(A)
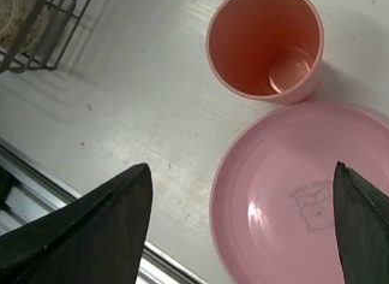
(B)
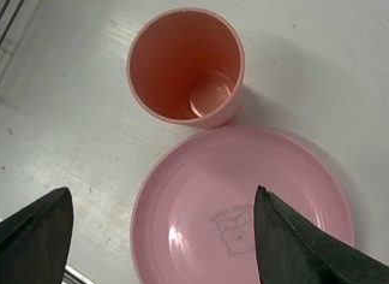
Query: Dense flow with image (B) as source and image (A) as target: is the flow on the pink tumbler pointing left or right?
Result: right
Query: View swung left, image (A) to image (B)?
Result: no
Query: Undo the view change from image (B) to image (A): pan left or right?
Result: right
